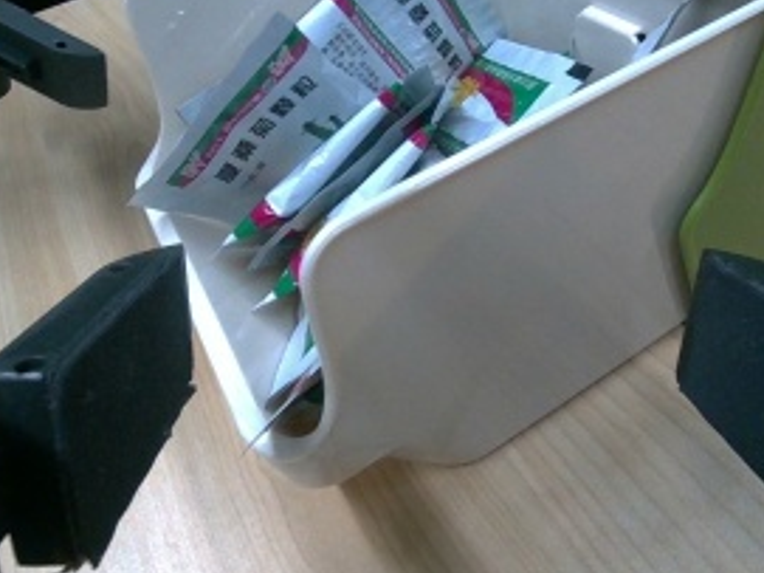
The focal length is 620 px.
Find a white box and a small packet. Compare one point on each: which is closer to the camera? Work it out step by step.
White box: pixel (497, 283), depth ≈ 12.2 cm
Small packet: pixel (286, 100), depth ≈ 18.6 cm
Depths: 12.2 < 18.6
Closer to the camera: white box
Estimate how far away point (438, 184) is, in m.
0.10
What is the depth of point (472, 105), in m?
0.21
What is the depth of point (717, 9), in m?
0.16
